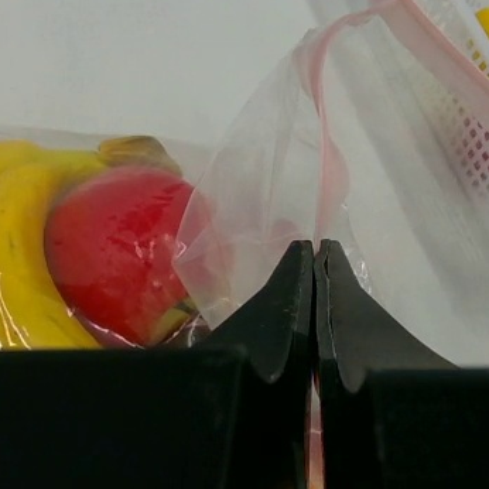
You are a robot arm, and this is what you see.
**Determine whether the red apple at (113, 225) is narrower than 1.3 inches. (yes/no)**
No.

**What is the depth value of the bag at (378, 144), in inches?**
Approximately 17.3 inches.

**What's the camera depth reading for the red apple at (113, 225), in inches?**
Approximately 8.8 inches.

